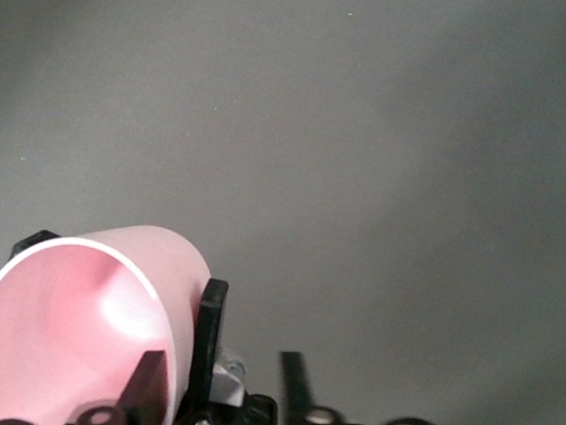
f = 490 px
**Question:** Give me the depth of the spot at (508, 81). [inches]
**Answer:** Approximately 18.9 in.

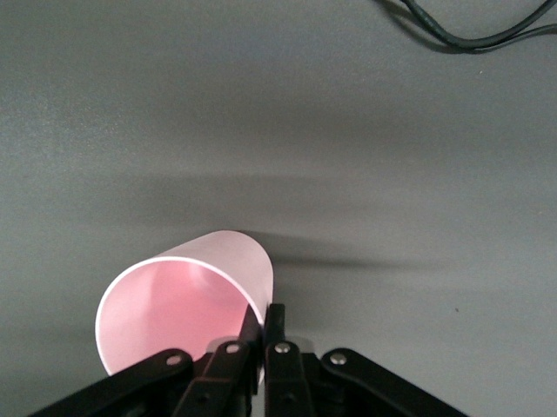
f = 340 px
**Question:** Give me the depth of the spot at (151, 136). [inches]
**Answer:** Approximately 8.4 in.

